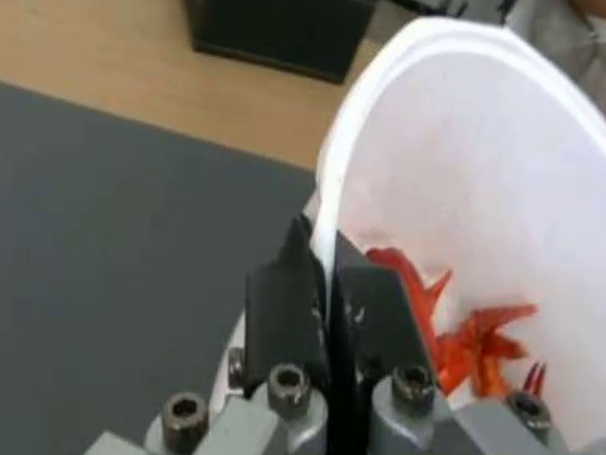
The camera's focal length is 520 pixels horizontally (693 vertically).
closer to camera: point (114, 181) or point (47, 329)?
point (47, 329)
Point (564, 138): more than 9.8 cm from the lens or not? Write 1 for yes and 0 for no.
1
Estimate depth: point (277, 347). In cm, please. Leave out the unit.
10.2
Checking: how far is point (254, 363) from my camera right now, in cm? Leave out the unit.
10.0
Range to point (526, 281), in cm? Leave out the unit.
23.3
